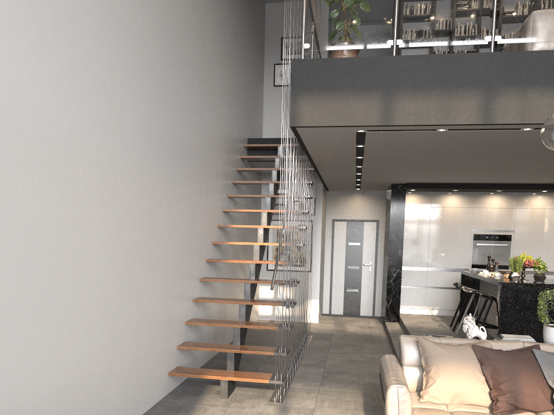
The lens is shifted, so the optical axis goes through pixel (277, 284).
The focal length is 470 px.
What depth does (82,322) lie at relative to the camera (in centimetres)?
325

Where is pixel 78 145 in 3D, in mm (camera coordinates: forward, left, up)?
(3114, 1308, 918)

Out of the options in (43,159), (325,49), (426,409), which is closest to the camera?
(43,159)

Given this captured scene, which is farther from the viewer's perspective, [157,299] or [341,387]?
[341,387]

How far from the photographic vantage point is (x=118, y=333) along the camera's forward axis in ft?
12.3

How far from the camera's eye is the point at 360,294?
10161 mm

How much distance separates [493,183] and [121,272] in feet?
22.3

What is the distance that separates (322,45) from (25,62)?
8.87 feet

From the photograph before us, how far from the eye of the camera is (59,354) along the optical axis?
300 centimetres

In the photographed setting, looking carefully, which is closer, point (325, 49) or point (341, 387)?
point (325, 49)

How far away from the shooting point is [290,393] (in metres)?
4.94

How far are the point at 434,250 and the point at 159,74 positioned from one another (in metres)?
6.16

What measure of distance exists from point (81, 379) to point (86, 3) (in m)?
2.52

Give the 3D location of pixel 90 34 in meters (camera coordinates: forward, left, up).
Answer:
(3.20, 1.26, 1.69)

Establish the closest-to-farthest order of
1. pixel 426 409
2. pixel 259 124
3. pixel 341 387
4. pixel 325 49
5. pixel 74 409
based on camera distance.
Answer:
pixel 74 409
pixel 426 409
pixel 325 49
pixel 341 387
pixel 259 124

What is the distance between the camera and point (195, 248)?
547 centimetres

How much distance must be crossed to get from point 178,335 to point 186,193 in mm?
1529

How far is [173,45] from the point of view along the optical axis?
461cm

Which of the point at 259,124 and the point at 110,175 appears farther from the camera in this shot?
the point at 259,124

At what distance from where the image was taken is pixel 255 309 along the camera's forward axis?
9.02 meters

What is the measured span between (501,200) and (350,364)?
4.69 meters

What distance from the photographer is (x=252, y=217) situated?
842 cm

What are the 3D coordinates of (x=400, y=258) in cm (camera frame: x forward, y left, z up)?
(861, -225, 47)
